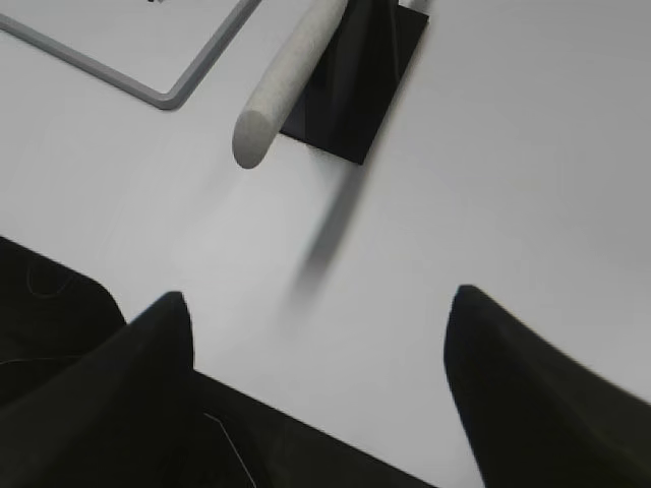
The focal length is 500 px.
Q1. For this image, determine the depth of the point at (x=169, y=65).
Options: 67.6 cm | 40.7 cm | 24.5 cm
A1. 40.7 cm

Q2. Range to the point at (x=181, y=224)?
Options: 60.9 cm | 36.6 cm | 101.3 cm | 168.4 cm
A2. 36.6 cm

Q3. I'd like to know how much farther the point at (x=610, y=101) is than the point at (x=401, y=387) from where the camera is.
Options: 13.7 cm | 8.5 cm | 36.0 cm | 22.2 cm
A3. 8.5 cm

